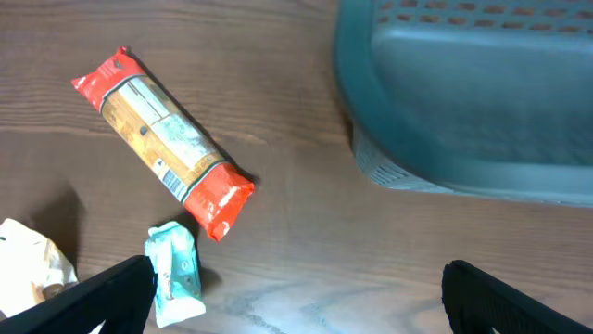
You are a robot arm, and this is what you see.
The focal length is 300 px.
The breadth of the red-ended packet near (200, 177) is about 79 mm.
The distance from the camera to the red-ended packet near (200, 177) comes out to 376 mm.
